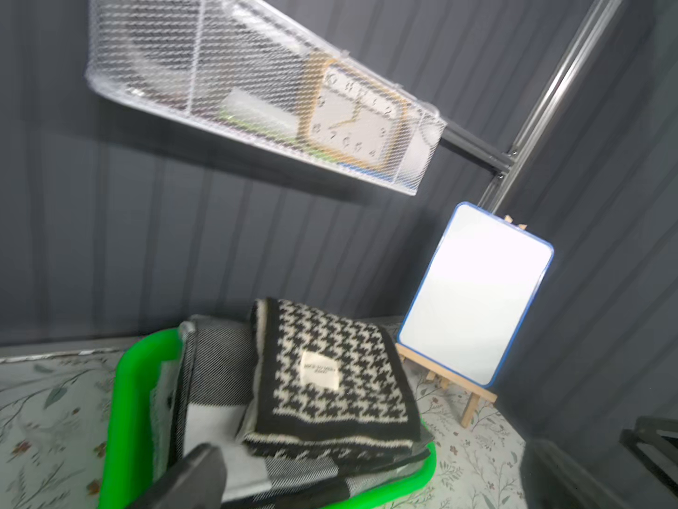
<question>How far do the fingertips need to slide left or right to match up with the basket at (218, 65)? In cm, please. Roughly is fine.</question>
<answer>14 cm left to line up with the basket at (218, 65).</answer>
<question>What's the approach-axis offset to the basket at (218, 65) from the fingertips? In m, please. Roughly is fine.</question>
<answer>Around 0.28 m forward.</answer>
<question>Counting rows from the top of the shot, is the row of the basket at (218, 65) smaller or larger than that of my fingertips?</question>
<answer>The row number is smaller for the basket at (218, 65).</answer>
